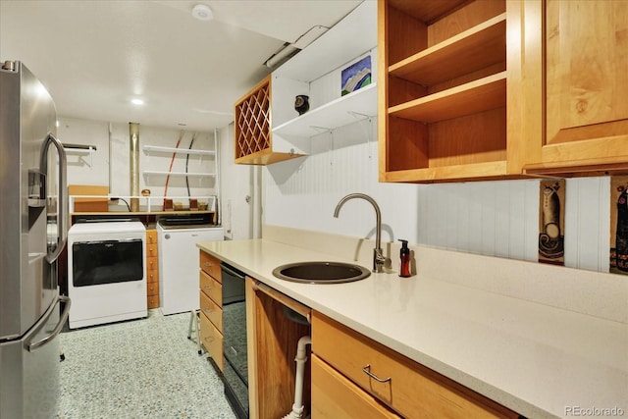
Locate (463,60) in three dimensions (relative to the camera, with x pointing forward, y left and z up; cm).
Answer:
(116, -54, 54)

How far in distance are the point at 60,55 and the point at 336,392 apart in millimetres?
2766

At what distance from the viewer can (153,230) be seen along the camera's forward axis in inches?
149

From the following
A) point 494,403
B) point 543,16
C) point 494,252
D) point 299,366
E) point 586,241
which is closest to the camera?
point 494,403

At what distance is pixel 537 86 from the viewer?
81cm

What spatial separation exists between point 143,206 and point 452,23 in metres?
4.16

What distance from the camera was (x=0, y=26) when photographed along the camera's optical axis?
186 centimetres

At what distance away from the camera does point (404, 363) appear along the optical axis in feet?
2.60

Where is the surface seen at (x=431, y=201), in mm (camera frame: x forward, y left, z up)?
(1473, -538, 36)

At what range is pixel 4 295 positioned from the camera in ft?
3.54

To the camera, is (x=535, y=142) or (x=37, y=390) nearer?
(x=535, y=142)

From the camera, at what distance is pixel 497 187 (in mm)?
1216

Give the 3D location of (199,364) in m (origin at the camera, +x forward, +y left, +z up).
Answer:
(2.40, 0.86, -1.16)

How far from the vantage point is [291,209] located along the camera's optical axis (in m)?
2.56

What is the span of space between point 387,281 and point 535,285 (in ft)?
1.73

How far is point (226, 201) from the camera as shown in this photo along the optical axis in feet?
13.9

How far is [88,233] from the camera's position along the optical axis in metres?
3.13

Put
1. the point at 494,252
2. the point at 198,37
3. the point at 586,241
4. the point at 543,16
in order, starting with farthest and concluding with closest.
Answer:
the point at 198,37 → the point at 494,252 → the point at 586,241 → the point at 543,16

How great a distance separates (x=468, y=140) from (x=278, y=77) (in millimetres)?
1376

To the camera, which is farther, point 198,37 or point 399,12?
point 198,37

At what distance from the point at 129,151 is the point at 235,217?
5.79ft

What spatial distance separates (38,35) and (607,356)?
3.02 meters

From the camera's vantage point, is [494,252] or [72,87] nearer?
[494,252]
